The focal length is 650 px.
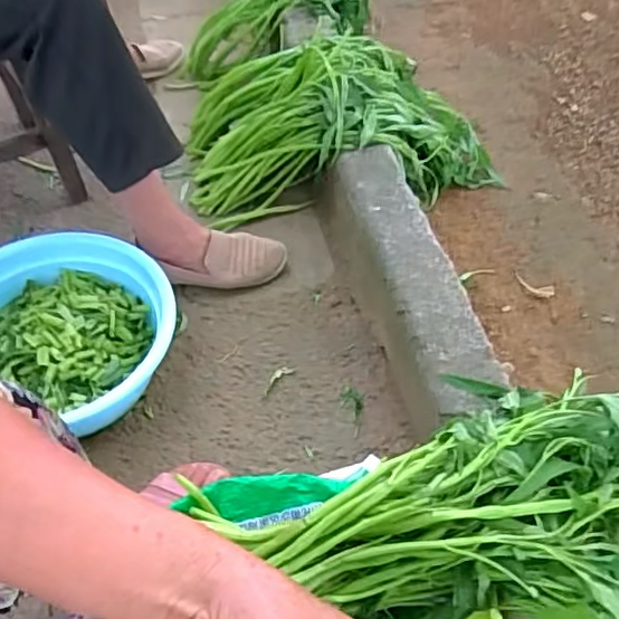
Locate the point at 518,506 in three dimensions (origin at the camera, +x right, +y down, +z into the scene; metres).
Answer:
(0.179, 0.175, 0.560)

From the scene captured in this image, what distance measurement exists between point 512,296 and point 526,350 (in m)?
0.100

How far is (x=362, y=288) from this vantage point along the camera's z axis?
3.151ft

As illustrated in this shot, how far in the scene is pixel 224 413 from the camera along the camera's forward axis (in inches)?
33.09

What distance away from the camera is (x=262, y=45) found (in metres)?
1.324

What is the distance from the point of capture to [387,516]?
1.839 feet

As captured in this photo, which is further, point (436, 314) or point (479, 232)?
point (479, 232)

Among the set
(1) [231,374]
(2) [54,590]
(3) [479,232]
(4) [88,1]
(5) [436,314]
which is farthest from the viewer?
(3) [479,232]

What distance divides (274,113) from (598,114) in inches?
24.48

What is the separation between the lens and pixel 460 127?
3.821ft

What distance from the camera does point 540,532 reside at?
1.812 ft

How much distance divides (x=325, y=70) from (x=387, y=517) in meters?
0.705

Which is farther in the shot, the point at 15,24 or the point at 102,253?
the point at 102,253

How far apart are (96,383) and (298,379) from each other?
0.265 m

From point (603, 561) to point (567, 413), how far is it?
5.16 inches

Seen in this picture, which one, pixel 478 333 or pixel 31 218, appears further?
pixel 31 218

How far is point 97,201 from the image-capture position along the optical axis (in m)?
1.099

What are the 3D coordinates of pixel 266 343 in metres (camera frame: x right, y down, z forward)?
(-0.065, 0.055, 0.917)

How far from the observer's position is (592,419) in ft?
1.959

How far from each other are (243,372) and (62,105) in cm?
39.6

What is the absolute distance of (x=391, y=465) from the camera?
1.991 ft

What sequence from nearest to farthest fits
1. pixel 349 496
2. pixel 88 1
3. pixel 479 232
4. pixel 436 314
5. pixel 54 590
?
pixel 54 590
pixel 349 496
pixel 88 1
pixel 436 314
pixel 479 232

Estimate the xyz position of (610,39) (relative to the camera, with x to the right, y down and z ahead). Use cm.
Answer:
(61.3, -54.2, 143.6)
